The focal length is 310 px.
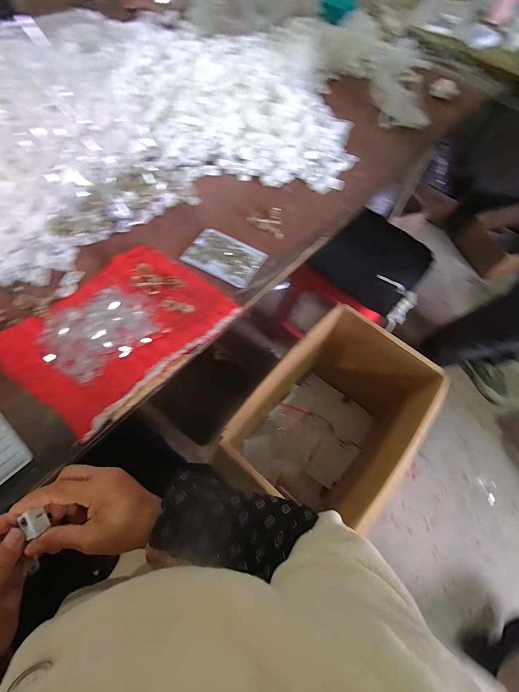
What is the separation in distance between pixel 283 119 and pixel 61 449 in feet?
2.70

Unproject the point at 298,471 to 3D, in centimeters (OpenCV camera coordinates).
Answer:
(12.7, 40.4, 100.3)

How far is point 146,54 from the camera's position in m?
0.71

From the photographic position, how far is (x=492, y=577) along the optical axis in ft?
3.20

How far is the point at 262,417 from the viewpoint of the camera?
3.382 ft

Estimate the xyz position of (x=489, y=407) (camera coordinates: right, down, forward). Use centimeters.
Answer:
(92.4, 24.7, 124.6)

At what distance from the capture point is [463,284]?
5.136ft

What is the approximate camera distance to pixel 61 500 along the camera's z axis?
0.997 ft

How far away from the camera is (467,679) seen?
0.551 feet

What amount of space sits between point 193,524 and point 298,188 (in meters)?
0.68

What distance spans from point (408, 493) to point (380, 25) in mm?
1617

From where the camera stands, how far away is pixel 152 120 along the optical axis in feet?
2.34

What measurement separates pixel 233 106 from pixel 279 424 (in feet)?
2.90

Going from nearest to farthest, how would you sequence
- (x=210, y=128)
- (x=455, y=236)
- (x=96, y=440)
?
(x=96, y=440) < (x=210, y=128) < (x=455, y=236)

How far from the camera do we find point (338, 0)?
1.03 meters

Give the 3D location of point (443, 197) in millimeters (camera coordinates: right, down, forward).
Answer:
(962, -775, 1623)

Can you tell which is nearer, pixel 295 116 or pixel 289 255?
pixel 289 255

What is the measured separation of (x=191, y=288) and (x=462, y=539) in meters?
1.20

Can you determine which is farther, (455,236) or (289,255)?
(455,236)

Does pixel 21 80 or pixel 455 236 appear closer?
pixel 21 80

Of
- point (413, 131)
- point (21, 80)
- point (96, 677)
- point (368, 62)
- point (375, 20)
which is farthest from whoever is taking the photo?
point (375, 20)

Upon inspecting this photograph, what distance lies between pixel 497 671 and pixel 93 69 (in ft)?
5.72

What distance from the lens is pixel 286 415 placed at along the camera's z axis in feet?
3.44
